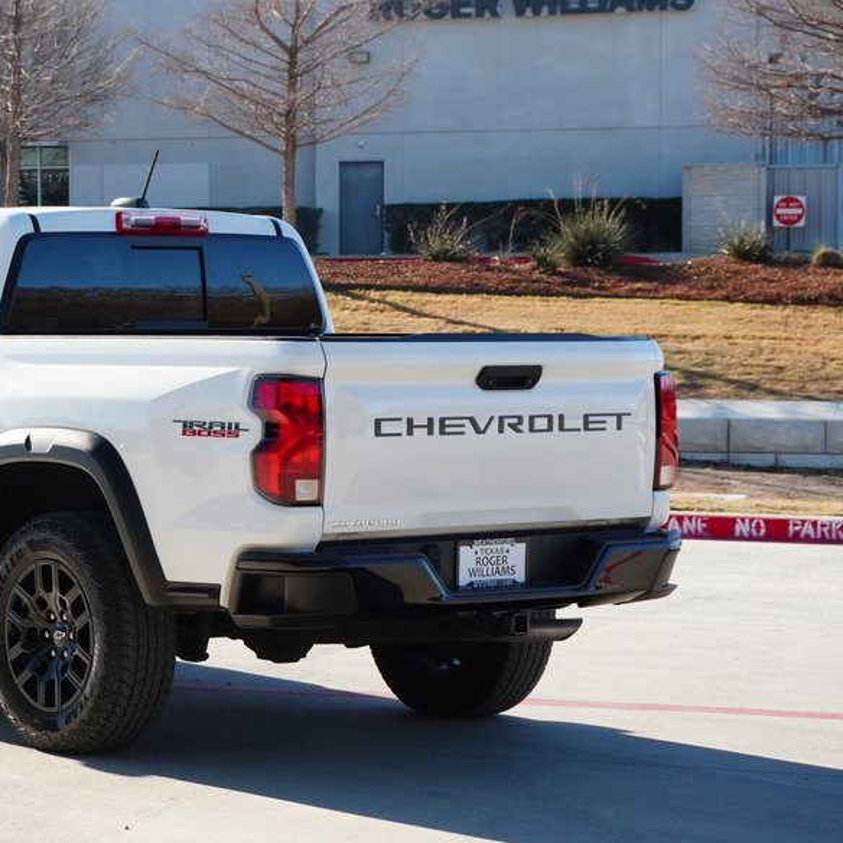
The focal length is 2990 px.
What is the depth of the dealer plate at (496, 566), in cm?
952.4
